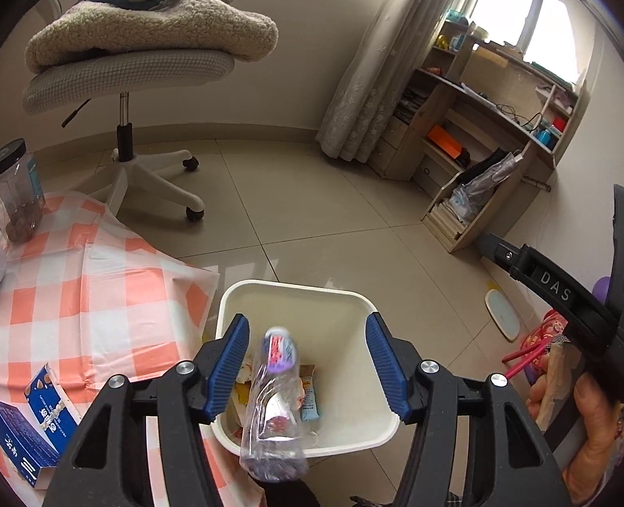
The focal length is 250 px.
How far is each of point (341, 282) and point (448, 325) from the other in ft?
1.45

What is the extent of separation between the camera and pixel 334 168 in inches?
50.71

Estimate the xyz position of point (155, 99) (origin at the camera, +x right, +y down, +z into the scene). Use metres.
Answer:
(-0.717, -0.713, 0.815)

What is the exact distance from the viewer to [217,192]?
84.8 centimetres

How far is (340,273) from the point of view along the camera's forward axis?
78.1cm

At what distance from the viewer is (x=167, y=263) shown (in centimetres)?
32.5

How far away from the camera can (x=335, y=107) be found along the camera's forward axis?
114.4 centimetres

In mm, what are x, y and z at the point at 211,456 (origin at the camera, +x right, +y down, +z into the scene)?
(-99, 202, 171)

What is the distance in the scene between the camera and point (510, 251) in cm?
12.9

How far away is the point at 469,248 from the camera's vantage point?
4.077 feet

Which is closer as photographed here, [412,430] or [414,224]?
[412,430]

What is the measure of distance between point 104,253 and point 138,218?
0.47 m

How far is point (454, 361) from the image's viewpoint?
67.7 cm

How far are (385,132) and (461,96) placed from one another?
0.57 m

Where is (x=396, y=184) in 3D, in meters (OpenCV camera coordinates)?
(0.527, -0.430, 1.446)

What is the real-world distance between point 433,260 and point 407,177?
0.75 meters

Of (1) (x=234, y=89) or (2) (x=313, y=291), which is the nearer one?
(2) (x=313, y=291)

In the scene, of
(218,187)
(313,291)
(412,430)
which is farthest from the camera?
(218,187)

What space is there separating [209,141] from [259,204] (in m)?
0.56

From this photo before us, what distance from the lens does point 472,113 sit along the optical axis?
3.497 ft

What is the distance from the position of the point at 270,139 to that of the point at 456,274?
1.20 metres

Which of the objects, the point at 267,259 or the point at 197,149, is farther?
the point at 197,149

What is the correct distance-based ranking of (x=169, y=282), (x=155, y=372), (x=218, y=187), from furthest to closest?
(x=218, y=187) → (x=169, y=282) → (x=155, y=372)
